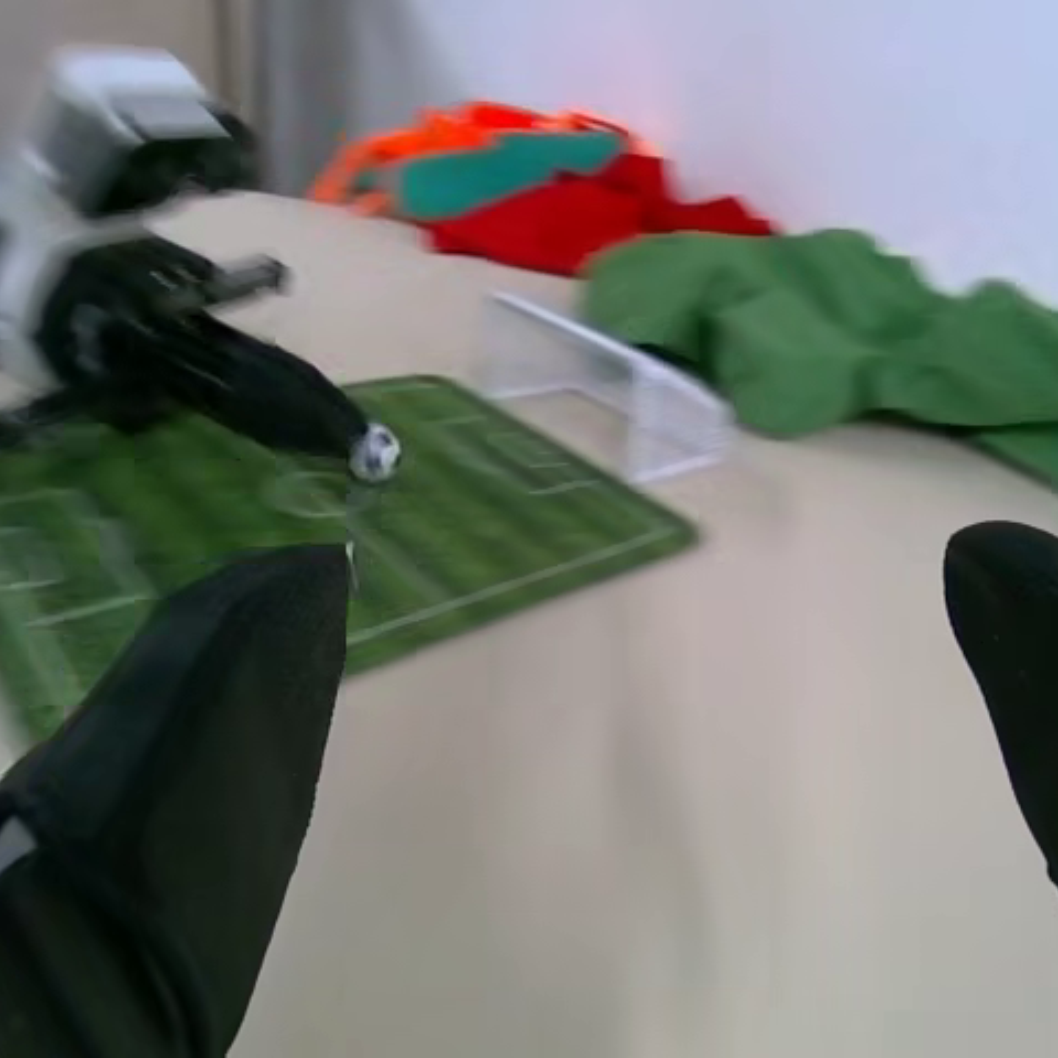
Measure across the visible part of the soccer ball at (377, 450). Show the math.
Physical size ~ 2.0 cm
Edge pixels: (364, 478), (388, 429)
Apparent size = sqrt((388 - 364)**2 + (478 - 429)**2) = 55 px
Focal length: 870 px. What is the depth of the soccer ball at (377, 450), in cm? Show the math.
Depth = focal length * physical size / apparent size = 870 * 2.0 / 55 = 31.6 cm
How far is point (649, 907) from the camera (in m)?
0.190
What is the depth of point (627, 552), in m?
0.329
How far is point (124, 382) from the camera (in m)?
0.295
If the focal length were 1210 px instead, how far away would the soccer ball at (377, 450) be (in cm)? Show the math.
Depth = focal length * physical size / apparent size = 1210 * 2.0 / 55 = 44.0 cm
